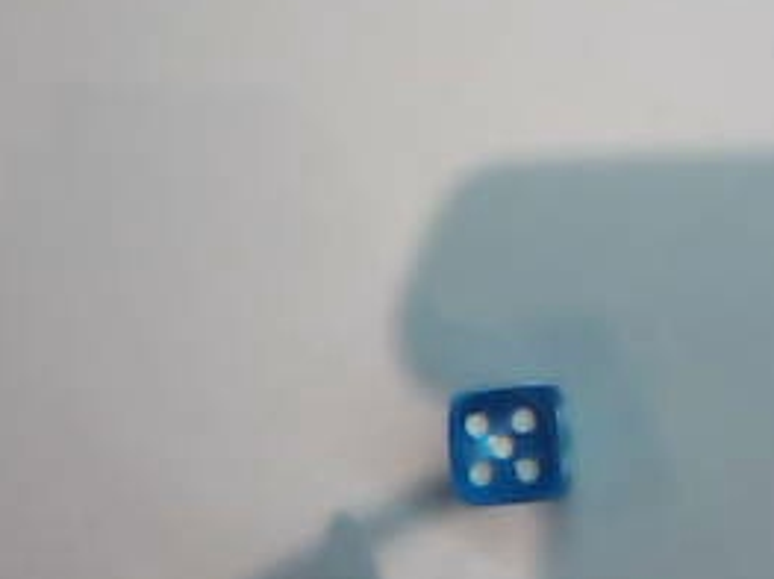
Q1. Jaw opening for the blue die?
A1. 0.011 m

